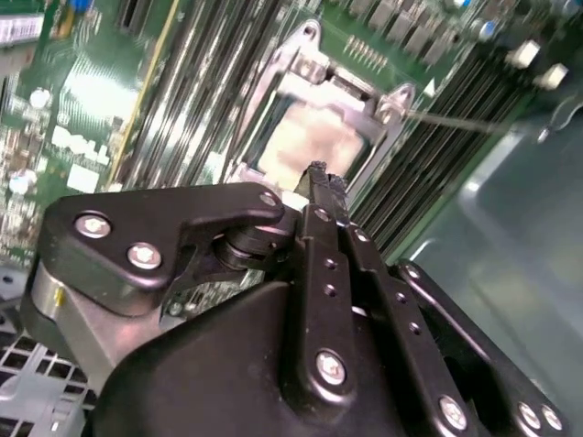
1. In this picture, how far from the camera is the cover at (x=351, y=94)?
roughly 0.171 metres
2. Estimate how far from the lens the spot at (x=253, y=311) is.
roughly 0.076 metres
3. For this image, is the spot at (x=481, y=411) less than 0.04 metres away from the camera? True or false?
false
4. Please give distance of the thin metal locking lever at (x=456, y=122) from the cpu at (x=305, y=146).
roughly 0.081 metres
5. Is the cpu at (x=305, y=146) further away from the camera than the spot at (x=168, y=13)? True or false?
true
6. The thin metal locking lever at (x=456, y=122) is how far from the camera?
roughly 0.188 metres
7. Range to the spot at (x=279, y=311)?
roughly 0.080 metres
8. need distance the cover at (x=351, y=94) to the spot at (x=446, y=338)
roughly 0.116 metres
